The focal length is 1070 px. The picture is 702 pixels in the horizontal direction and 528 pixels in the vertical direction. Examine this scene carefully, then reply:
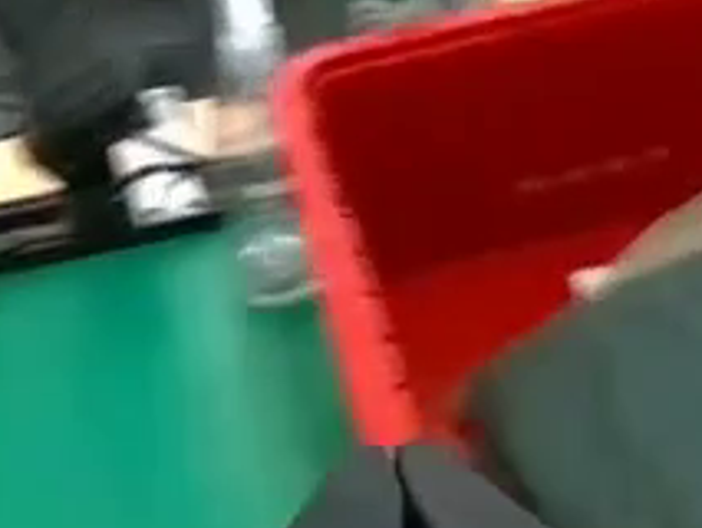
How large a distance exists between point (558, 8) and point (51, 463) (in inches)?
18.67

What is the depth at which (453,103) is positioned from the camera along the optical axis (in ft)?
2.476

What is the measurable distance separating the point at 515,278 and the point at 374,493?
2.447 ft

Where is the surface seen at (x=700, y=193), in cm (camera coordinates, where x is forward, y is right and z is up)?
(84.3, 26.5, 5.3)

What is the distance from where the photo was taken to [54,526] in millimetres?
716

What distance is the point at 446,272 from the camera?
83.4 cm

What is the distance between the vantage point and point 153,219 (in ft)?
3.064

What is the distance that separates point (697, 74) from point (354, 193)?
0.253 m

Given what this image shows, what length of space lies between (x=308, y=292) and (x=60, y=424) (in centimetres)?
21.6

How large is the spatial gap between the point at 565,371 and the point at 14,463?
40.1 centimetres

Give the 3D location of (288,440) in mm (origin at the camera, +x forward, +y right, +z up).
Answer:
(759, -46, -127)

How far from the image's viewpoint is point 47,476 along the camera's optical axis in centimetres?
74.9

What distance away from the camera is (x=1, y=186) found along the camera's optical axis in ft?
3.298

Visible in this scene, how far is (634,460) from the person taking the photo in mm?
568

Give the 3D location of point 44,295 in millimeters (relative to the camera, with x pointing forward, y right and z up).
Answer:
(894, -262, -27)

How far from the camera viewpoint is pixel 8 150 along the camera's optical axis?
1048mm

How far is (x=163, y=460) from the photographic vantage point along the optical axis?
75.3cm

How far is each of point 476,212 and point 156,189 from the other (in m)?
0.304
